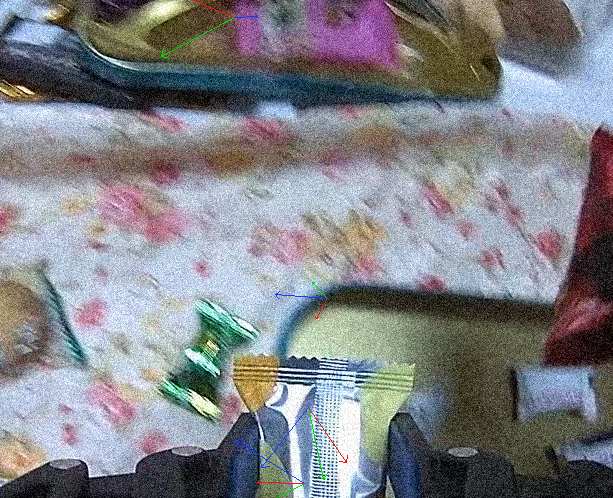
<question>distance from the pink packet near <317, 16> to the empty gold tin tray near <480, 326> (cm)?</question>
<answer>about 22.0 centimeters</answer>
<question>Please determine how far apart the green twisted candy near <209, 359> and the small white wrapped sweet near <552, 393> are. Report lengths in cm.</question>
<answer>about 20.8 centimeters</answer>
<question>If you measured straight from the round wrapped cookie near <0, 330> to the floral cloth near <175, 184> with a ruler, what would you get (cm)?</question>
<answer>about 13.5 centimeters</answer>
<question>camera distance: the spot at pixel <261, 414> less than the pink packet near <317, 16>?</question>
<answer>yes</answer>
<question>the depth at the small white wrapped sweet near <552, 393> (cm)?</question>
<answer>about 31.5 centimeters</answer>
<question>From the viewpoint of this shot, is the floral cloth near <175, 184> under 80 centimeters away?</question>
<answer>yes</answer>
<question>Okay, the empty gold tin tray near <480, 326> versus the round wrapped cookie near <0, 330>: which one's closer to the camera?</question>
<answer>the round wrapped cookie</answer>
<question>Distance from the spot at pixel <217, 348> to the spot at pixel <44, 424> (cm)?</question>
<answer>about 10.2 centimeters</answer>
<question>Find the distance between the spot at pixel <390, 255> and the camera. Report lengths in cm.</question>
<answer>about 34.2 centimeters</answer>
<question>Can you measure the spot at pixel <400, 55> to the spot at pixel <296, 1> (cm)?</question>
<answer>about 8.4 centimeters</answer>
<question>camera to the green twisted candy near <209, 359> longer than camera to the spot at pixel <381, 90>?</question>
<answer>no</answer>
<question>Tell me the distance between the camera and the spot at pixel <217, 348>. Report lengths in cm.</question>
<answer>about 29.1 centimeters</answer>
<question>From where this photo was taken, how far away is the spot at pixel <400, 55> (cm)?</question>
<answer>about 36.6 centimeters</answer>
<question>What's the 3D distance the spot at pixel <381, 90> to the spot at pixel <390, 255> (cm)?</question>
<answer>about 10.8 centimeters</answer>
